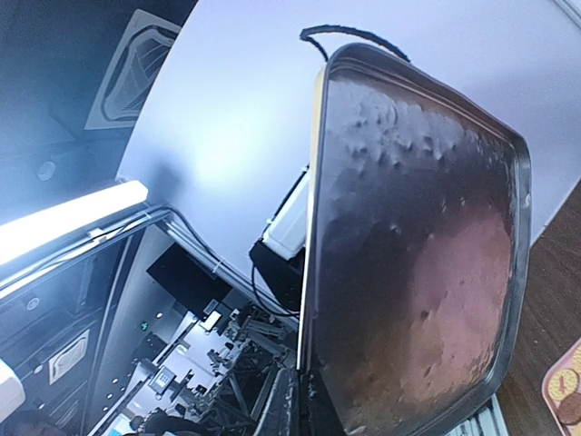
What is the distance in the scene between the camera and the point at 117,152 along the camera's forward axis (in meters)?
2.39

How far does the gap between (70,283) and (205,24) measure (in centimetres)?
399.2

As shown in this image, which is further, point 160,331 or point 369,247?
point 160,331

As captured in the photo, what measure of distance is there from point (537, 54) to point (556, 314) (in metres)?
0.53

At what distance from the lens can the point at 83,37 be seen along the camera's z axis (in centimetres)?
150.0

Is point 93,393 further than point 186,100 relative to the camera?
Yes

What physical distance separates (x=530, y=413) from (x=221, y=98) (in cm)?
83.4

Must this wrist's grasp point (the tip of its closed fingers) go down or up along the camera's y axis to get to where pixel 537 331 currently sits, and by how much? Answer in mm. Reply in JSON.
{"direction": "down", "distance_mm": 137}

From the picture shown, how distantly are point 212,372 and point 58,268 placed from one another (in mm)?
3445

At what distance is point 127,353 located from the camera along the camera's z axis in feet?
15.59

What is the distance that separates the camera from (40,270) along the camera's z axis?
1.268ft

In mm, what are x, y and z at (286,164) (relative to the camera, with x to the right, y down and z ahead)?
(-19, -111, 666)

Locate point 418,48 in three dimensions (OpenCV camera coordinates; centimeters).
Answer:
(25.1, -33.8, 52.6)

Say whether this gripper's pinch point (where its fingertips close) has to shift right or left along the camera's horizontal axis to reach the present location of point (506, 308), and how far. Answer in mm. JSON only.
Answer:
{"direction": "right", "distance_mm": 137}

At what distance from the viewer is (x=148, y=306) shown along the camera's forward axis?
4858 mm

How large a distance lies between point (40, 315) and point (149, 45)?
10.776 feet

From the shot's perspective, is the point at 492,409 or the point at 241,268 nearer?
the point at 492,409

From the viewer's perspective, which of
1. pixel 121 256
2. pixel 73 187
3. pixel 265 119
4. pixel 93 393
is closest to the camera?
pixel 265 119

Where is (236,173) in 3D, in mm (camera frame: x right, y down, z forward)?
(-135, -99, 698)

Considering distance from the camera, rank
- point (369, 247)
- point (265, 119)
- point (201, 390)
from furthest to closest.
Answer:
1. point (201, 390)
2. point (265, 119)
3. point (369, 247)

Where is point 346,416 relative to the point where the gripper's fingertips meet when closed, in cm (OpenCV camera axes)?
(1.7, 2.0, 0.5)

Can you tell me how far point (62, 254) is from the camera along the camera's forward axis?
43.8 centimetres

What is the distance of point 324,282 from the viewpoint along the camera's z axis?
0.304 feet

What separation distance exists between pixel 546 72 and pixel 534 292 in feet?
1.53

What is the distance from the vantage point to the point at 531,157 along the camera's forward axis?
1.715 feet

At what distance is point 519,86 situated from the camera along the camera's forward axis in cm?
49.1

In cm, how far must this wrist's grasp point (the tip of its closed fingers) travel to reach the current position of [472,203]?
11.3
